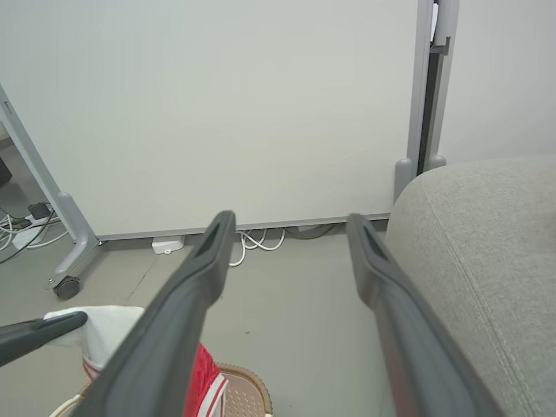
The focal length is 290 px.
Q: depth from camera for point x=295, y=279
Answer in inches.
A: 28.9 in from the camera.
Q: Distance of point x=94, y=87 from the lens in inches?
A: Roughly 25.8 in.
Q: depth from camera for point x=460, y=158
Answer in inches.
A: Roughly 26.4 in from the viewpoint.
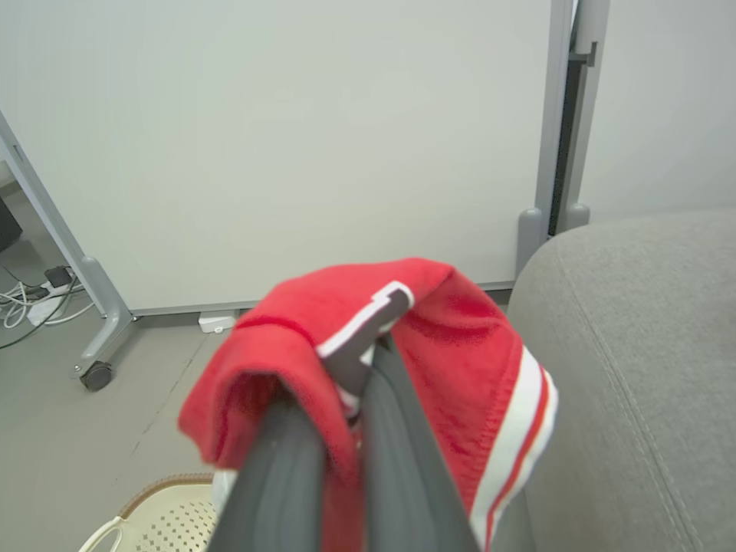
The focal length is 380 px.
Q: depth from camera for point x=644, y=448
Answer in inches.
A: 9.2 in from the camera.
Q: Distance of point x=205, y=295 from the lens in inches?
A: Roughly 34.0 in.
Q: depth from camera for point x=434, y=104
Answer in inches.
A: Roughly 23.6 in from the viewpoint.
